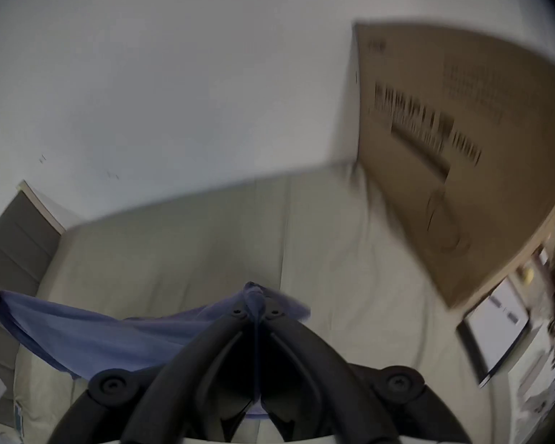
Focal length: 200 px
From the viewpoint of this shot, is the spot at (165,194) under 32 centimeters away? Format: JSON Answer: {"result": false}
